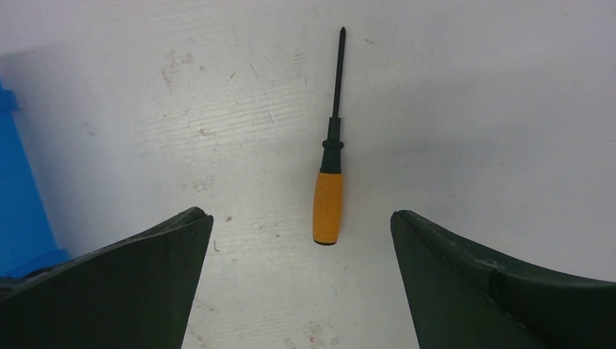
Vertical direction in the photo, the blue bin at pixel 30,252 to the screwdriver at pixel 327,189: up.
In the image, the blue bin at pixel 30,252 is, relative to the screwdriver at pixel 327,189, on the left.
